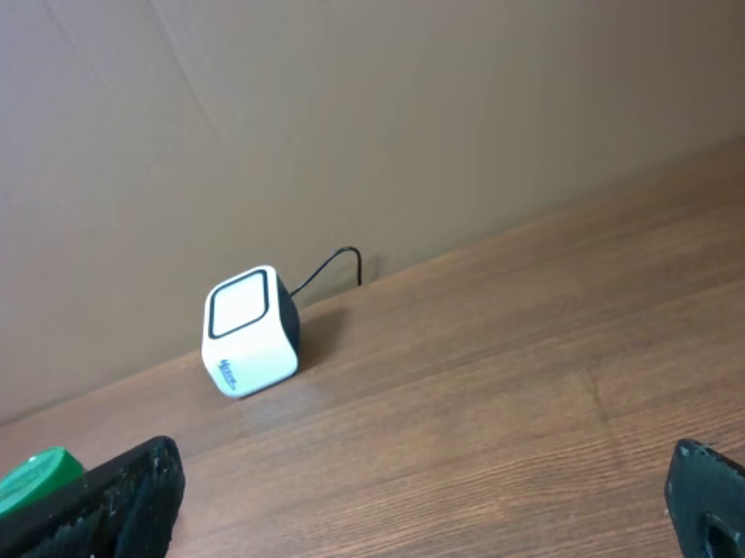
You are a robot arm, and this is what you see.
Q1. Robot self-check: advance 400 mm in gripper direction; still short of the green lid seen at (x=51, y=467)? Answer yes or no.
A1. no

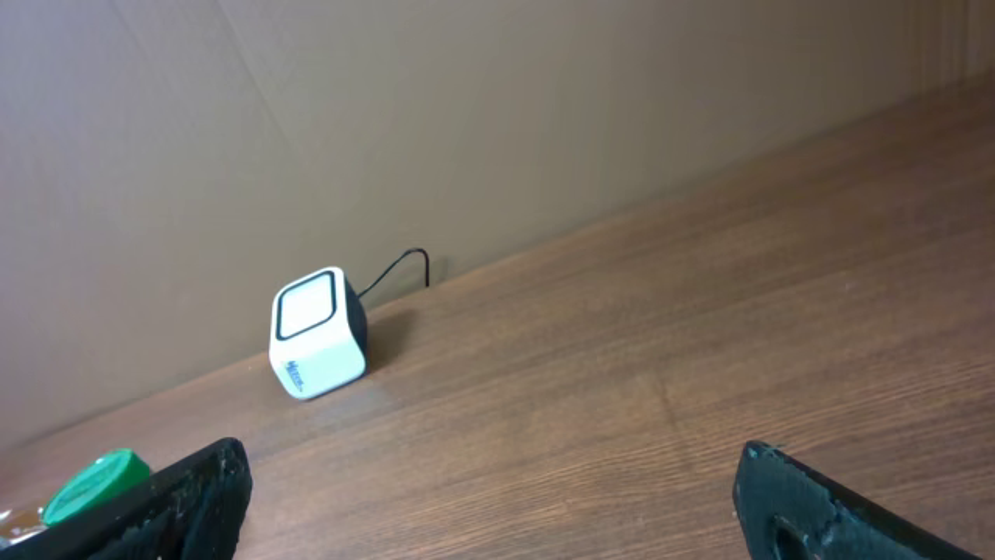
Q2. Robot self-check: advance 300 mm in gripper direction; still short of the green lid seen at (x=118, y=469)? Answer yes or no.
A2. no

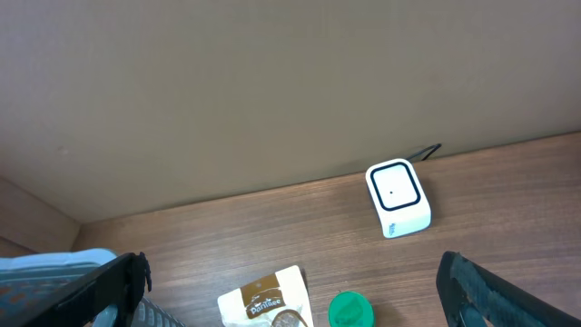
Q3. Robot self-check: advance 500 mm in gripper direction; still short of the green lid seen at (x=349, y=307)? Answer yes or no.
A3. no

